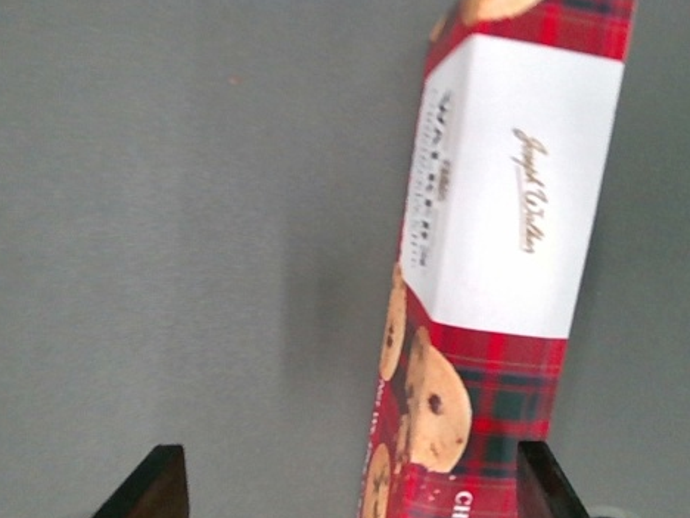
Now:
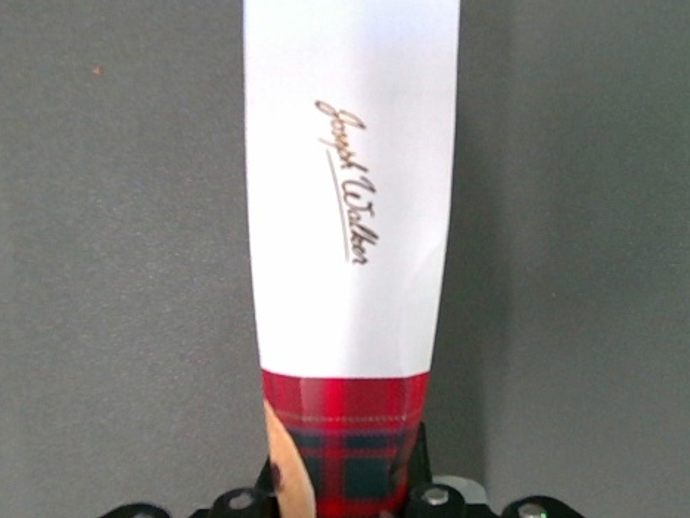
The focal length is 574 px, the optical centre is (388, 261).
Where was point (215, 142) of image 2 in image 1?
[326, 141]
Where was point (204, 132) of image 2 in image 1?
[317, 132]
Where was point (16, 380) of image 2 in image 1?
[145, 326]
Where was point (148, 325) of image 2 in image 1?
[256, 290]
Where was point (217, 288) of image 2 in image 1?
[316, 263]
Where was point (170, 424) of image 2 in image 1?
[266, 374]
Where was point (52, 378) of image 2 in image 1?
[173, 328]
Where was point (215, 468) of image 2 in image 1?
[300, 415]
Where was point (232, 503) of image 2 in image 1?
on the gripper
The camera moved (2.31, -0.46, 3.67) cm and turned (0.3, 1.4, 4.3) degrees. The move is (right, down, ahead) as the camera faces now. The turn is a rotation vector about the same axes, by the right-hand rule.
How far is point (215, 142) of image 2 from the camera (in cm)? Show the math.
In image 1: (326, 141)
Lens distortion: small
Corrected for the turn = (326, 141) rotated by (-0.3, -1.4, -4.3) degrees = (303, 149)
Parallax in x = 303 − 215 = 88 px
Pixels from centre = 303 − 388 = -85 px
Depth = (focal length × move right − pixels from centre × move ahead) ÷ parallax = (574 × 2.31 − (-85) × 3.67) ÷ 88 = (1325.94 − (-311.95)) ÷ 88 = 1637.89 ÷ 88 = 18.6 cm
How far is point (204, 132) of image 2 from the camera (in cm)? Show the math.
In image 1: (317, 132)
Lens distortion: small
Corrected for the turn = (317, 132) rotated by (-0.3, -1.4, -4.3) degrees = (293, 141)
Parallax in x = 293 − 204 = 89 px
Pixels from centre = 293 − 388 = -95 px
Depth = (focal length × move right − pixels from centre × move ahead) ÷ parallax = (574 × 2.31 − (-95) × 3.67) ÷ 89 = (1325.94 − (-348.65)) ÷ 89 = 1674.59 ÷ 89 = 18.8 cm
